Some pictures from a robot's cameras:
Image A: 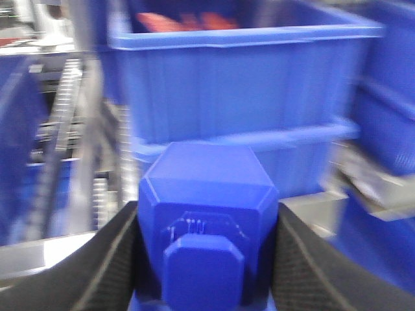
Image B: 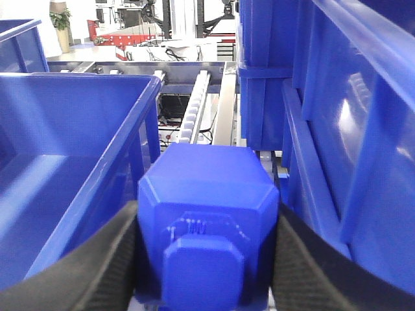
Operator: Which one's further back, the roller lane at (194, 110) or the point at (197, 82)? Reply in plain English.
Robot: I'd go with the point at (197, 82).
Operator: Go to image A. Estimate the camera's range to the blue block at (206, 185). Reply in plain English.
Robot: Estimated at 4.0 inches.
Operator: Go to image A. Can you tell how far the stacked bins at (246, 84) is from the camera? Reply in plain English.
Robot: It's about 17.6 inches away.
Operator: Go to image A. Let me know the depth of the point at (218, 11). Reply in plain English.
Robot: Somewhere near 33.3 inches.
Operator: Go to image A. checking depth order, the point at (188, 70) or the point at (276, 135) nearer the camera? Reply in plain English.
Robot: That would be the point at (188, 70).
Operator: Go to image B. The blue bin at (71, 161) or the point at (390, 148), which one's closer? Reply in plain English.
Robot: It's the point at (390, 148).
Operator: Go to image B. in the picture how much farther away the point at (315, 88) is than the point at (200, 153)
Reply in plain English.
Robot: That's about 10.2 inches.
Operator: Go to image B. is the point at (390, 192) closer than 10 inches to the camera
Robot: Yep.
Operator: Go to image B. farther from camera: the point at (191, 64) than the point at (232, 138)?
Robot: Yep.
